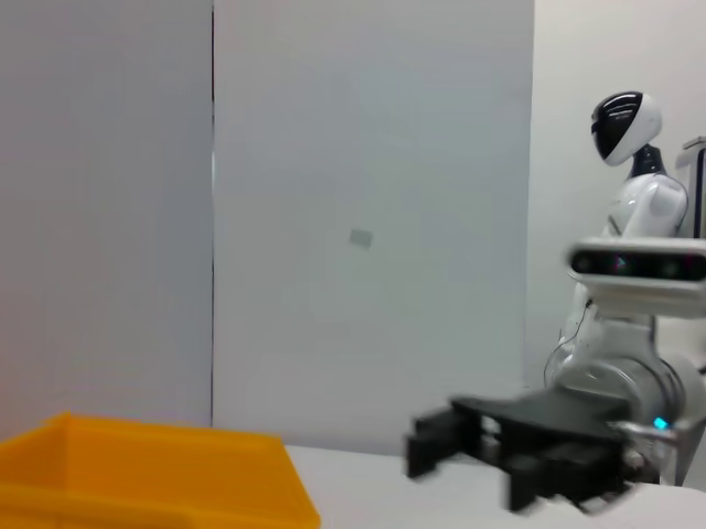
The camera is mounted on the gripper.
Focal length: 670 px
the spot at pixel <137, 363> camera range ... 71 centimetres
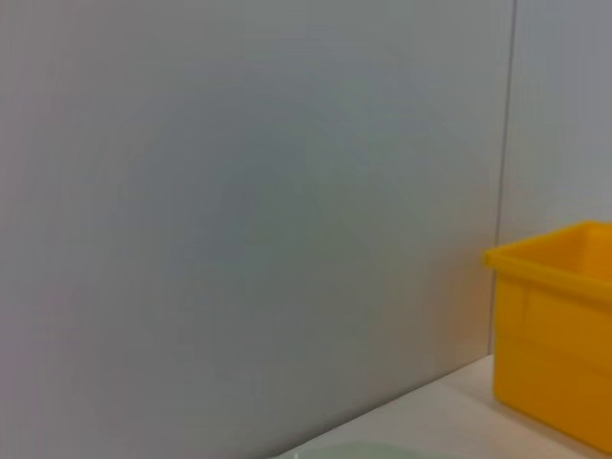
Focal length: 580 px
the spot at pixel <332, 64> camera range ... 36 centimetres
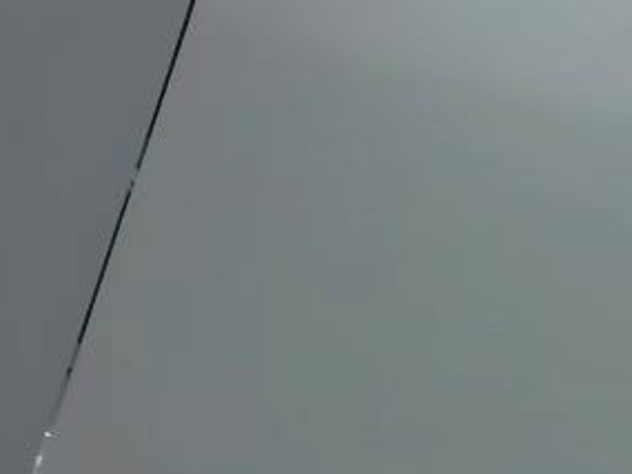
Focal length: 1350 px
the spot at pixel <451, 85> camera range ... 88 centimetres
